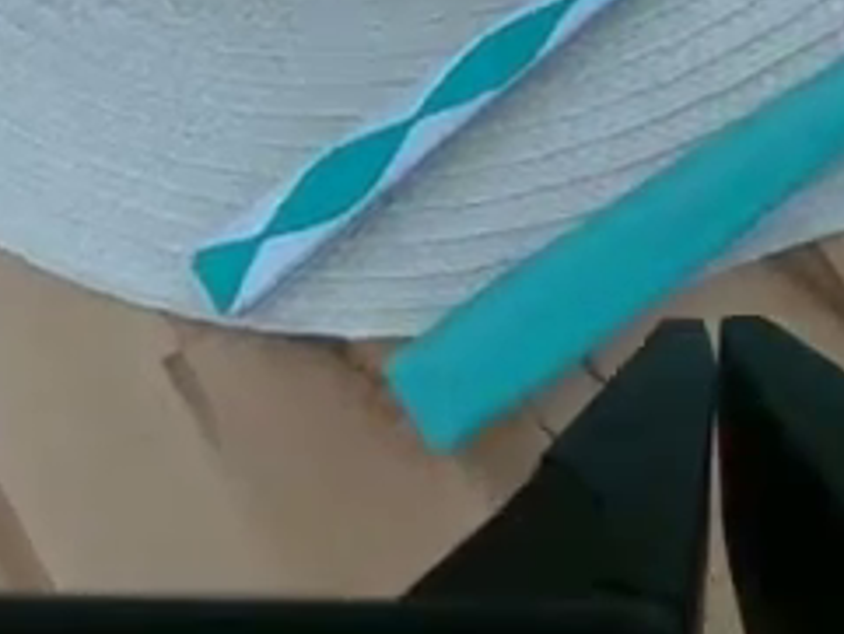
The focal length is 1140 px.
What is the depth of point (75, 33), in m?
0.214
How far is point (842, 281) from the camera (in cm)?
19.2
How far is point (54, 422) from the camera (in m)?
0.221
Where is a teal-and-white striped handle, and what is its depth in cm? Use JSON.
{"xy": [362, 166], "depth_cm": 19.2}
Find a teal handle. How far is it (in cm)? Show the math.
Pixel: (527, 331)
Opposite edges: (655, 175), (715, 258)
Size in pixels = sqrt((715 - 655)^2 + (258 - 175)^2) = 102 px
Real size: about 1.6 cm
Depth = focal length * real size / size in pixels = 1140 * 1.6 / 102 = 17.9 cm
